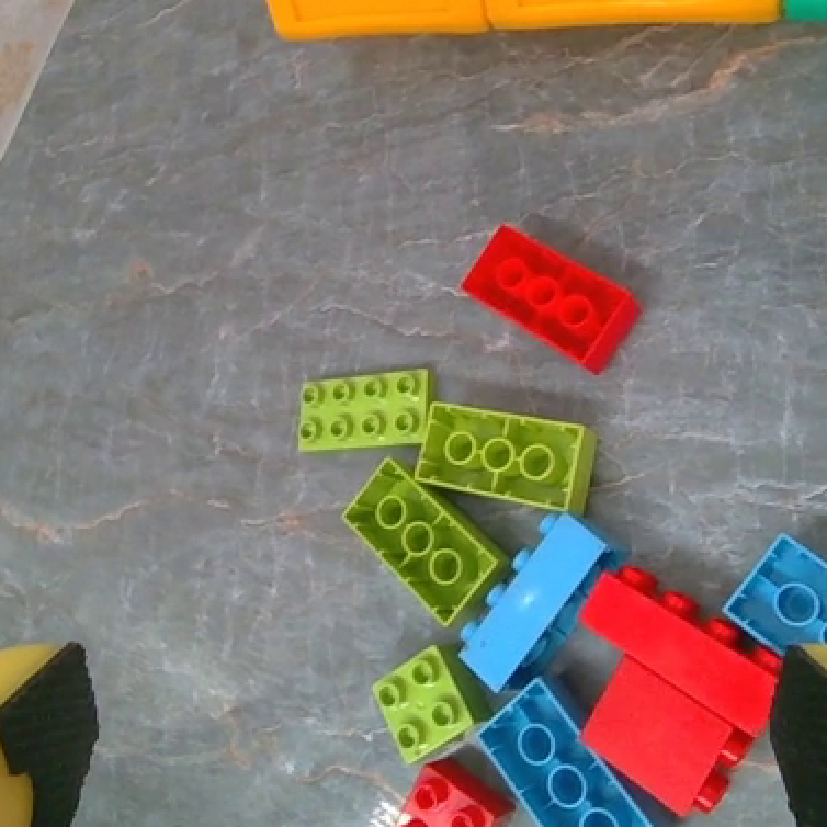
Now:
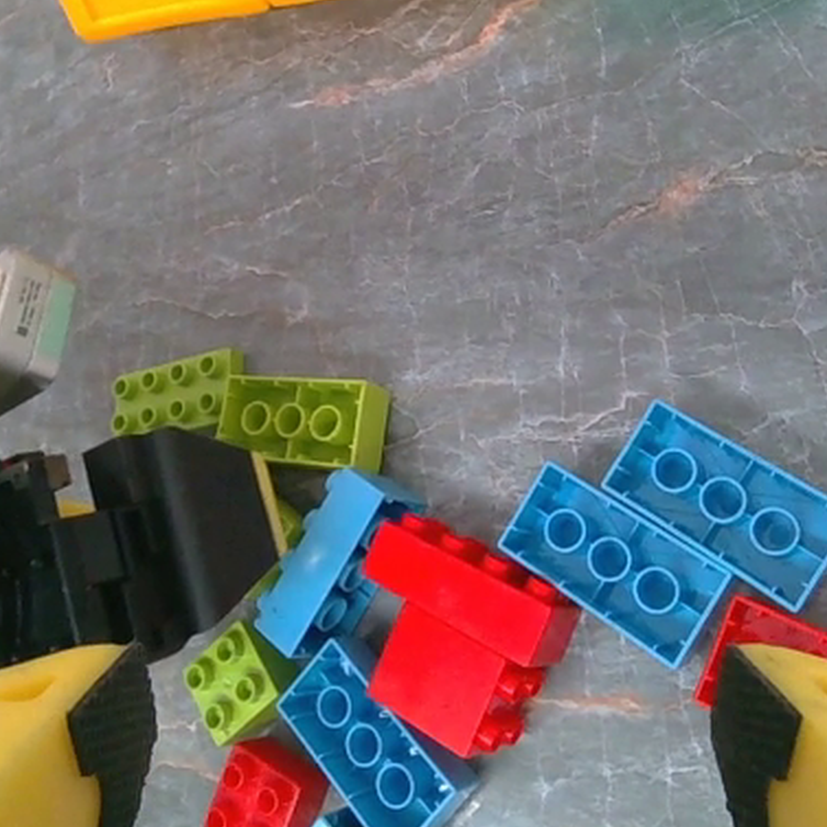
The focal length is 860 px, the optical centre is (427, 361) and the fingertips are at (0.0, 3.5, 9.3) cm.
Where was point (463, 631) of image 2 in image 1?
[686, 692]
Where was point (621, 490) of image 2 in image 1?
out of view
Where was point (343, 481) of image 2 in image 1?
[562, 527]
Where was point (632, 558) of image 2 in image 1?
out of view
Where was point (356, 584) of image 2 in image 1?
[557, 624]
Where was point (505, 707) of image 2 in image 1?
[716, 768]
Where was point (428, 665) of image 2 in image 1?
[648, 721]
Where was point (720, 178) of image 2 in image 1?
out of view
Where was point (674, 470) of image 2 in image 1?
out of view
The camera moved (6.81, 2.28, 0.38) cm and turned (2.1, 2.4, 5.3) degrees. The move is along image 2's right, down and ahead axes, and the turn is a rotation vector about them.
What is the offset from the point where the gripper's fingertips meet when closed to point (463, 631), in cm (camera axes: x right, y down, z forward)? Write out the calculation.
In image 1: (686, 692)
Lens distortion: small
Corrected for the turn = (686, 692) rotated by (-2.1, -2.4, -5.3) degrees = (681, 700)
Parallax in x = 681 - 463 = 218 px
Pixels from centre = 681 - 427 = 254 px
Depth = (focal length * move right - pixels from centre * move ahead) / parallax = (860 * 6.81 - 254 * 0.38) / 218 = (5856.6 - 96.52) / 218 = 5760.08 / 218 = 26.4 cm
Right of the camera = (x - centre x) * depth / focal length = (463 - 427) * 26.4 / 860 = 1.1 cm
Down from the camera = (y - centre y) * depth / focal length = (631 - 361) * 26.4 / 860 = 8.3 cm
Offset = (right, down, depth) - fingertips = (1.1, 8.3, 26.4) - (0.0, 3.5, 9.3) = (1.1, 4.8, 17.1) cm
Would the fingertips close on that exact spot? no
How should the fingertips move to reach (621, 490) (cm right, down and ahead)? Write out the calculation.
In image 1: out of view, so can't triangulate
Depth ~ 25.9 cm
Right of the camera = (x - centre x) * depth / focal length = (621 - 427) * 25.9 / 860 = 5.8 cm
Down from the camera = (y - centre y) * depth / focal length = (490 - 361) * 25.9 / 860 = 3.9 cm
Offset = (right, down, depth) - fingertips = (5.8, 3.9, 25.9) - (0.0, 3.5, 9.3) = (5.8, 0.4, 16.6) cm
Would the fingertips close on that exact spot? no
